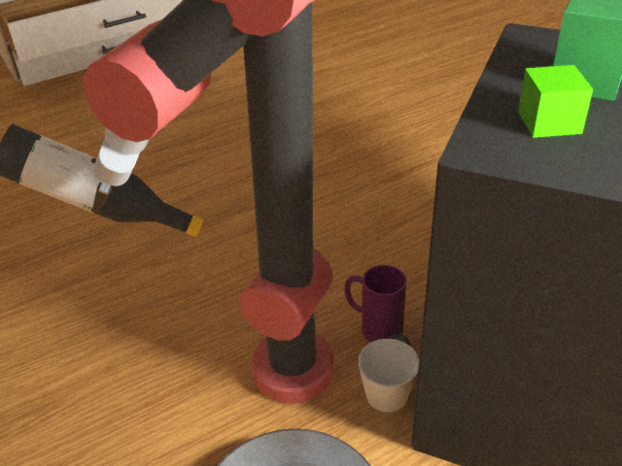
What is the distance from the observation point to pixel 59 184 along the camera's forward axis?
101.5 centimetres

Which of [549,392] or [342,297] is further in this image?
[342,297]

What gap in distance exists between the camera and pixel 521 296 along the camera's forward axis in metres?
0.76

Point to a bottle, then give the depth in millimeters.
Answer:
[81,183], 1019 millimeters

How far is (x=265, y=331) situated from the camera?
1006 millimetres

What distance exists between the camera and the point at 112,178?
0.91 metres

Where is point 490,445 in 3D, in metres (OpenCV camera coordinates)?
(0.234, 0.277, 0.940)

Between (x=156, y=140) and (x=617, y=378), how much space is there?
117.2cm

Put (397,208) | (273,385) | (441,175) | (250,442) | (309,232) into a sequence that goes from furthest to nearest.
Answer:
(397,208) > (273,385) > (250,442) > (309,232) > (441,175)

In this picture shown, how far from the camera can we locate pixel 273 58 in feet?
2.42

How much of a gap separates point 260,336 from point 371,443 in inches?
10.52

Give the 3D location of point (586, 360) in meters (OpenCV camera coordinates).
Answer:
(0.299, 0.139, 0.783)

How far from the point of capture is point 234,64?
192.6cm

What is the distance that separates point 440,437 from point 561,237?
15.47 inches

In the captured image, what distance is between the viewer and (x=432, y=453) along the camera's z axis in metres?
1.00

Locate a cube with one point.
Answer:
[554, 100]

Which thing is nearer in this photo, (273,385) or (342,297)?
(273,385)

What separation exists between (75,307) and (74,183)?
0.32 meters

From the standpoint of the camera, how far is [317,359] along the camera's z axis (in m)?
1.10
